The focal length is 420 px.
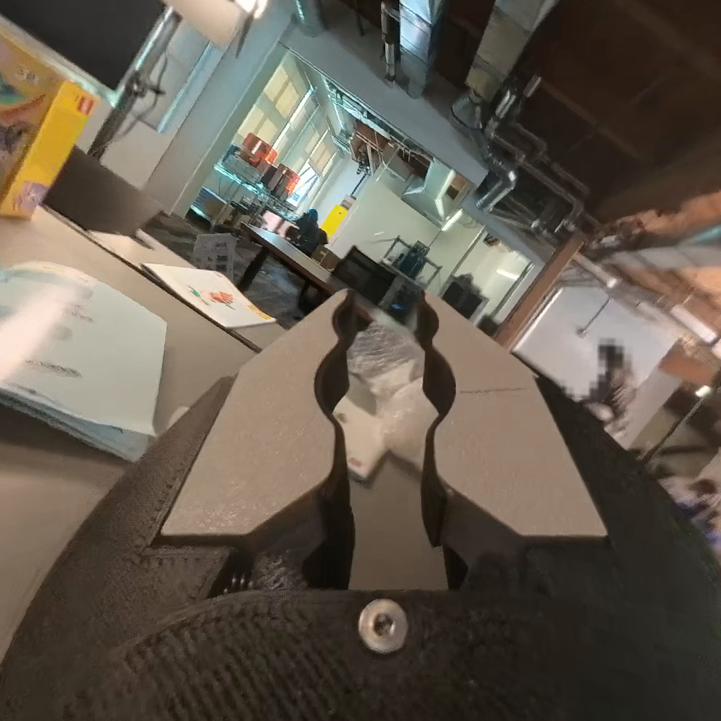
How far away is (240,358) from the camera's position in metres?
0.463

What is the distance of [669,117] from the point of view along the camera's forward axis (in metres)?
3.293

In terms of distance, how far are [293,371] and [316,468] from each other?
0.029 metres

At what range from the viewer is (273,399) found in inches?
3.60

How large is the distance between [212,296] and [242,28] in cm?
49.6

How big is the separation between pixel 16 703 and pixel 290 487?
38mm

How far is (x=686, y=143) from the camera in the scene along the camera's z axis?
3409 millimetres

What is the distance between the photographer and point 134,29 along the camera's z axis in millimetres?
1846

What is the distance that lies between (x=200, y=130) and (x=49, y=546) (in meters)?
5.754

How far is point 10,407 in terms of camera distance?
0.212m

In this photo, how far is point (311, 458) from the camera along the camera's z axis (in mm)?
79

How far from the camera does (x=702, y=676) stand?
4.9 cm

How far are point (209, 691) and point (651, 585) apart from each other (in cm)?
5.6

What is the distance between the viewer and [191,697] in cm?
4.9

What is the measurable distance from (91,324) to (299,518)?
28.4 cm

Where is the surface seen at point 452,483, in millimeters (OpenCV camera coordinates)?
(16, 20, 72)

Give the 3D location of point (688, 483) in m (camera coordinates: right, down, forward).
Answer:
(3.863, 1.422, 4.835)

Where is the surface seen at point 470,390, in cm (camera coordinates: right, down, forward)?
(2.4, 0.6, 9.1)
